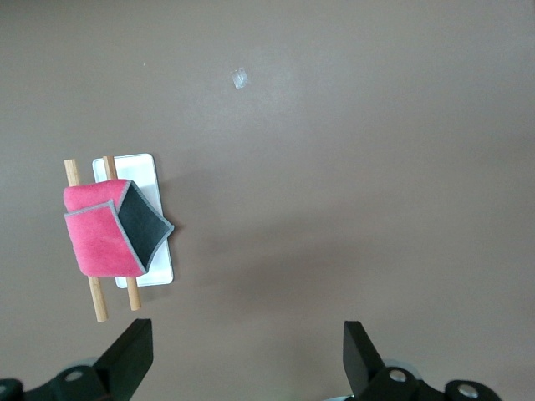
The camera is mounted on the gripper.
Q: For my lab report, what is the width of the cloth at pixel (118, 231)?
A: 14.6 cm
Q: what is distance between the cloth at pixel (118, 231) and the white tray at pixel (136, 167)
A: 14.5 cm
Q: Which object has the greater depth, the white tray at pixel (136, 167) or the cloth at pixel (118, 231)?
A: the white tray
